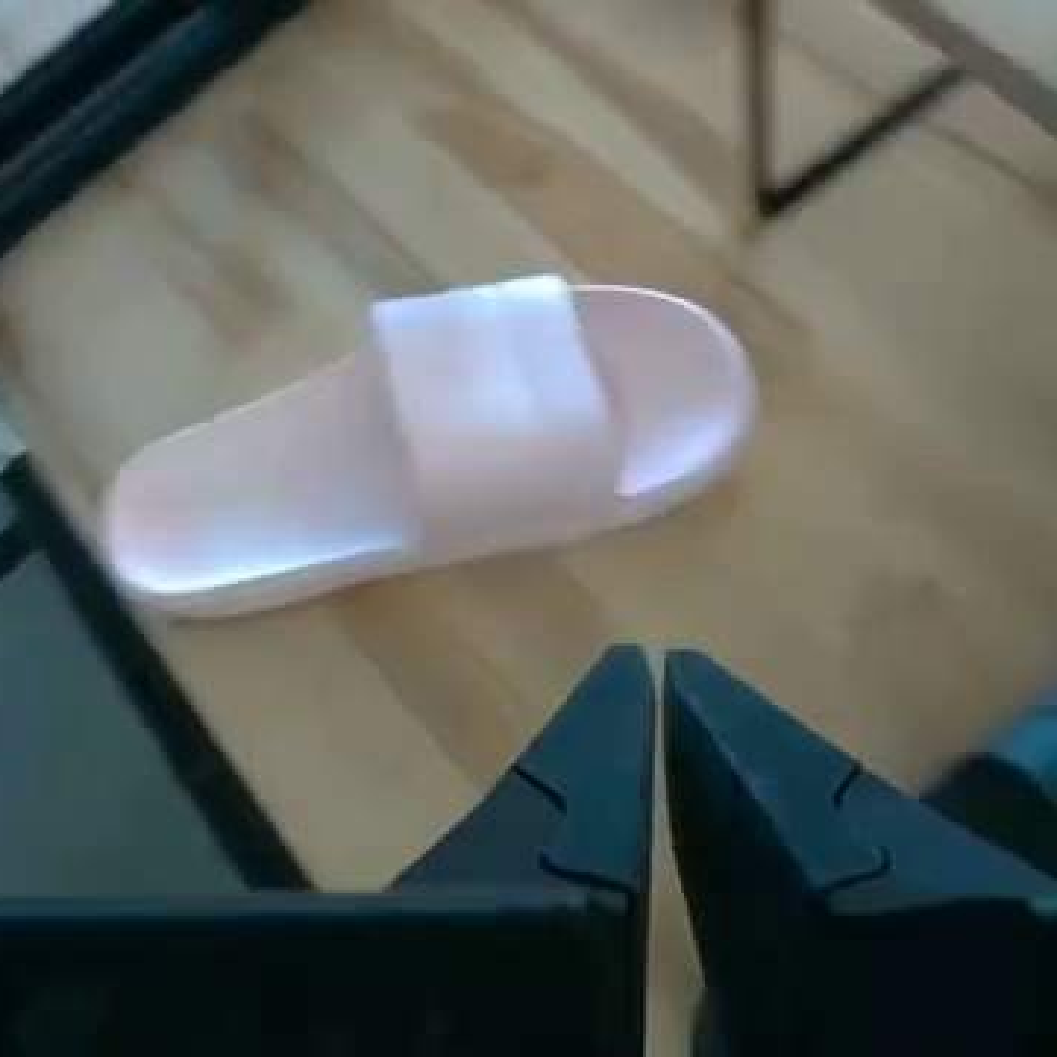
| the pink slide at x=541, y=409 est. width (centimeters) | 9.7 |
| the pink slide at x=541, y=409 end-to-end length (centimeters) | 25.3 |
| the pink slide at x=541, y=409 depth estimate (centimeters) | 32.9 |
